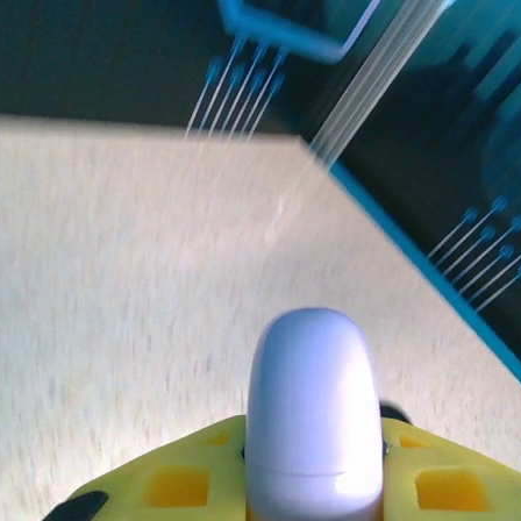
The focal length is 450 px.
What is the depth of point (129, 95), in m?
0.467
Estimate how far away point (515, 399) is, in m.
0.562
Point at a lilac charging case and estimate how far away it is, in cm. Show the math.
Position in the image: (312, 407)
Opposite edges: (245, 433), (382, 433)
Span in pixels = 382 - 245 = 137 px
Real span ≈ 2.0 cm
Distance = focal length × real span / span in pixels = 450 × 2.0 / 137 = 6.6 cm
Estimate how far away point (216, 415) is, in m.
0.323
